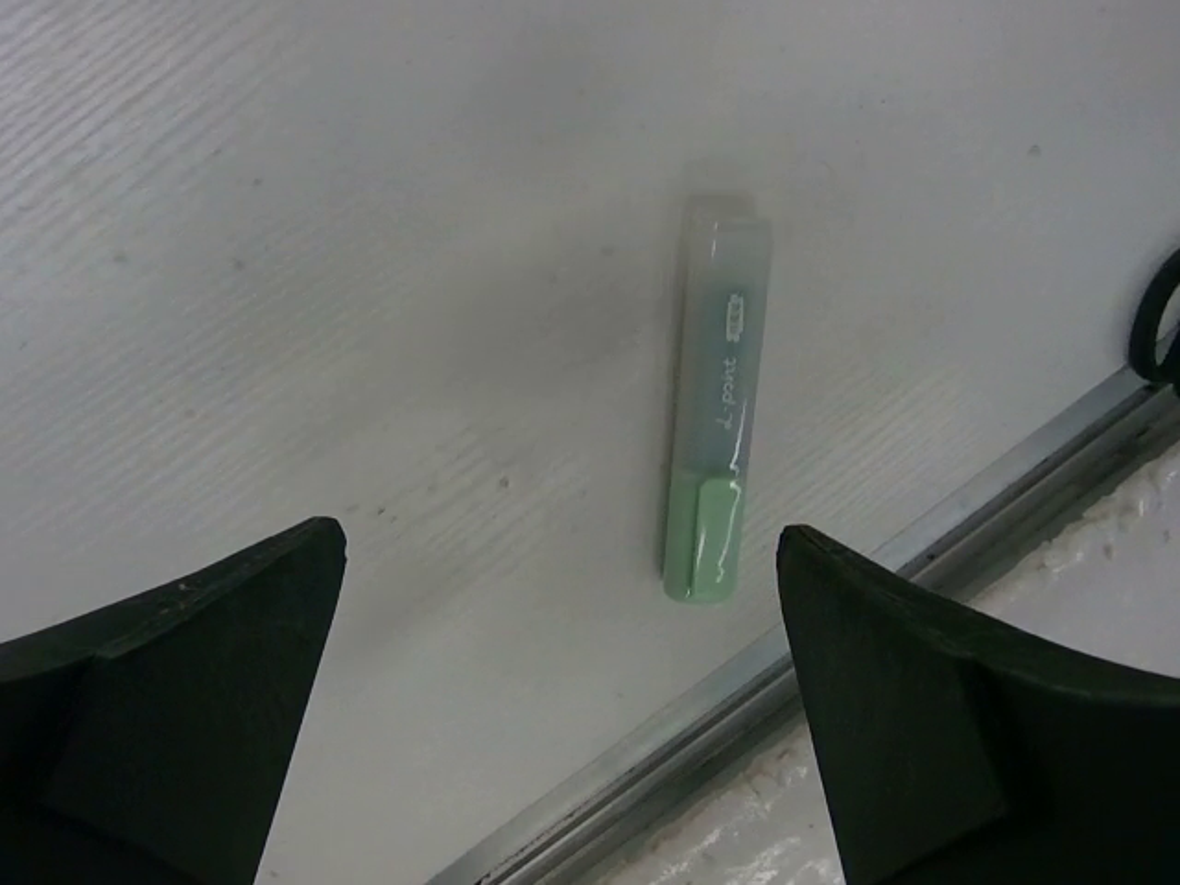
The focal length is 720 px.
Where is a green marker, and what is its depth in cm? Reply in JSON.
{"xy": [727, 271], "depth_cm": 20.1}
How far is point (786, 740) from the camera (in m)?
0.28
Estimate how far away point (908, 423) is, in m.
0.24
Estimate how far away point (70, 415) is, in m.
0.17
